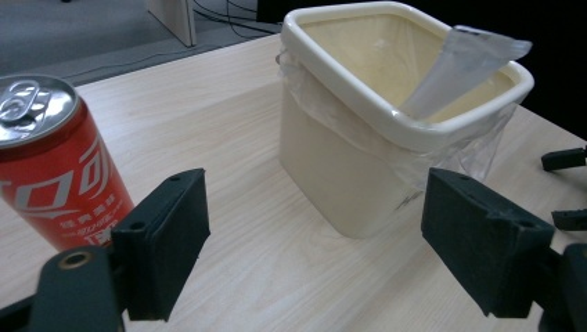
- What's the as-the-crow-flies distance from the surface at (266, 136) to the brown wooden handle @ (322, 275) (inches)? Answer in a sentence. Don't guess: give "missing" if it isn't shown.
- missing
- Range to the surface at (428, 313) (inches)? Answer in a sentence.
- That's 9.9 inches.
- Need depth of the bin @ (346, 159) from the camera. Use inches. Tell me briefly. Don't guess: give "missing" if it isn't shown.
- Roughly 9.0 inches.
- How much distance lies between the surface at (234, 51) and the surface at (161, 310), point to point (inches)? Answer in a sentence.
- That's roughly 18.6 inches.
